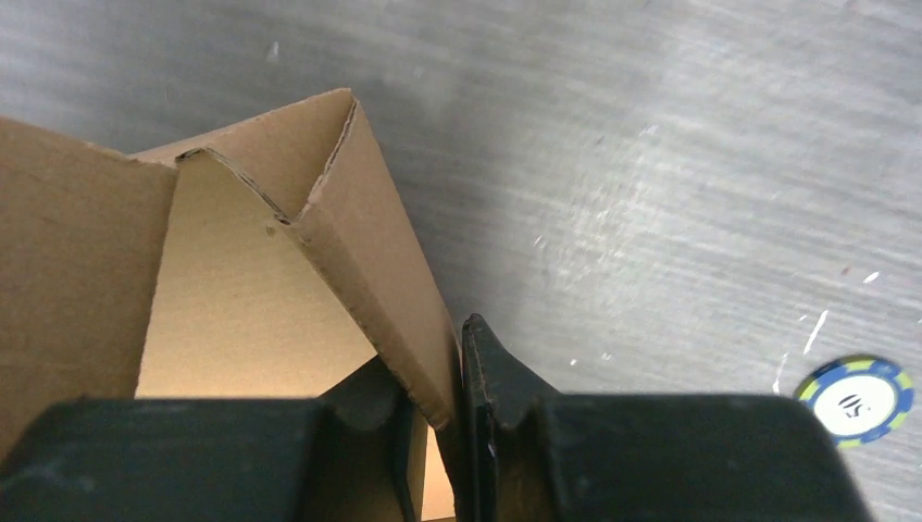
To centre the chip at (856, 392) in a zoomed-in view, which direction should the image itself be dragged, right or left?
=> left
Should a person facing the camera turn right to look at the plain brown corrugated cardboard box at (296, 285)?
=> yes
